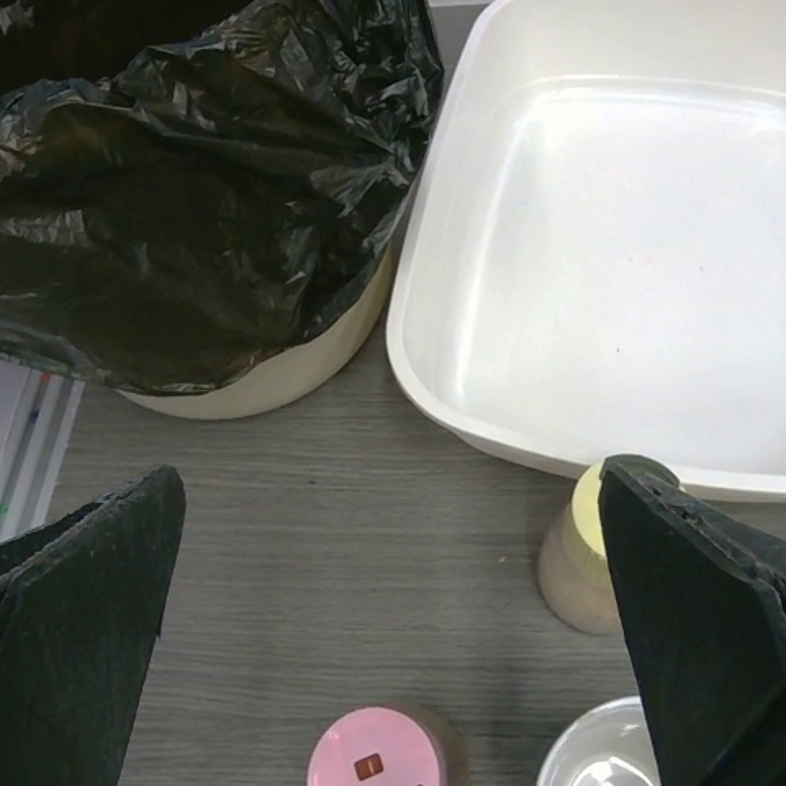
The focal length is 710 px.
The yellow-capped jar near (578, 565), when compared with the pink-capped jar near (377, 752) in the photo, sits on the right.
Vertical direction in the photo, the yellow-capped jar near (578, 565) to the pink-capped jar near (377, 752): down.
